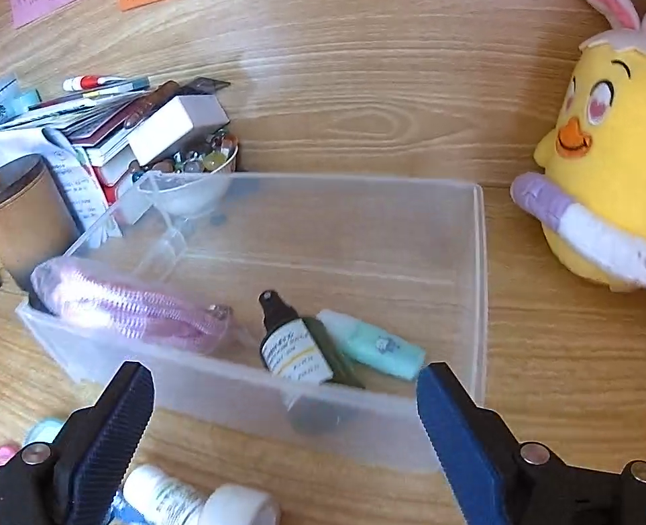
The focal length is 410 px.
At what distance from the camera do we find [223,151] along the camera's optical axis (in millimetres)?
361

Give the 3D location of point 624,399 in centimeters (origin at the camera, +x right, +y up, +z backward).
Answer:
(18.6, -8.2, -19.3)

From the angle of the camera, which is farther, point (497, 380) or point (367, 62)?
point (367, 62)

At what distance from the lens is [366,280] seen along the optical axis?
0.301 m

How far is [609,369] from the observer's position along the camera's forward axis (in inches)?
8.31

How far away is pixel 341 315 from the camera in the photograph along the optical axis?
0.257m

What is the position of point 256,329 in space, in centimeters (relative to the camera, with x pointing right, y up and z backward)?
(-4.5, -4.6, -27.7)

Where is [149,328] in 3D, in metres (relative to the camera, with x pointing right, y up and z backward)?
(-0.077, -0.030, -0.172)

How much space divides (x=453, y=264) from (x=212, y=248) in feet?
0.657

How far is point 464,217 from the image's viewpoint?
0.262m

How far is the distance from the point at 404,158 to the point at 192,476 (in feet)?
1.056

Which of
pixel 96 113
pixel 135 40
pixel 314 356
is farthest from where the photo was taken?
pixel 135 40

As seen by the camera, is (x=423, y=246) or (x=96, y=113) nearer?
(x=423, y=246)

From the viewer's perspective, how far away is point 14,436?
0.217 m

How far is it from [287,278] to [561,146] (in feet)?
0.732

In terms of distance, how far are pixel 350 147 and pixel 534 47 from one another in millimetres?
200

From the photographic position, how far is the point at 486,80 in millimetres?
314

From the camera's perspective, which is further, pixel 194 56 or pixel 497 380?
pixel 194 56

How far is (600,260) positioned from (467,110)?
0.644 feet

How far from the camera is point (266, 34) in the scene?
33.4cm

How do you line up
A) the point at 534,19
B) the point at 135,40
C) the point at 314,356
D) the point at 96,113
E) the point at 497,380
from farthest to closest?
the point at 135,40 > the point at 96,113 > the point at 534,19 > the point at 497,380 > the point at 314,356

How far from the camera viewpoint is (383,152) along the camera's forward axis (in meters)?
0.386

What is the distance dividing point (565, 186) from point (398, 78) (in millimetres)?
178
